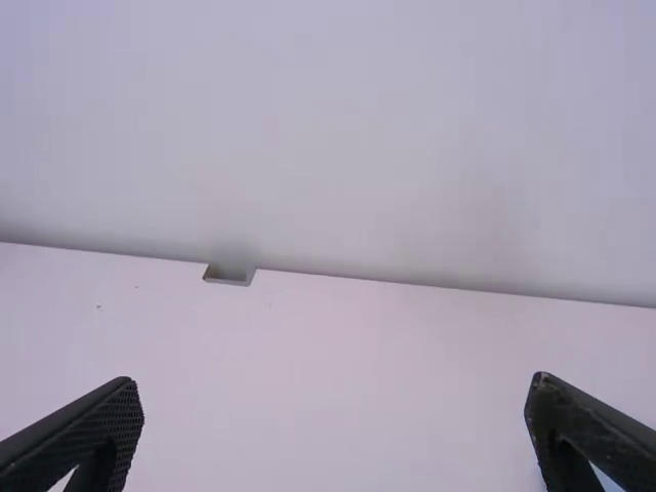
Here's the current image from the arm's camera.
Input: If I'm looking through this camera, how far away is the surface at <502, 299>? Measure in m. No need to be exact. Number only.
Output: 0.49
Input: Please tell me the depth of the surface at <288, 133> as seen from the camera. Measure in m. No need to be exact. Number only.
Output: 0.42
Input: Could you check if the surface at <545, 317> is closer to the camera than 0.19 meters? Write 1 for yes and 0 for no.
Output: 0
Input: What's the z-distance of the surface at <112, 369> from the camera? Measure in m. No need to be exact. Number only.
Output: 0.43
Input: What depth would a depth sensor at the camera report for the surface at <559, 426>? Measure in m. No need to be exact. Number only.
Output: 0.08
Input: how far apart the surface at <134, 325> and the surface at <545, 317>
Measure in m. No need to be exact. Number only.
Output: 0.48
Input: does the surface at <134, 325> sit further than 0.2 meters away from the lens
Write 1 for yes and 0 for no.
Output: 1
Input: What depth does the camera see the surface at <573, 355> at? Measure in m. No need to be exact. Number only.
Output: 0.43
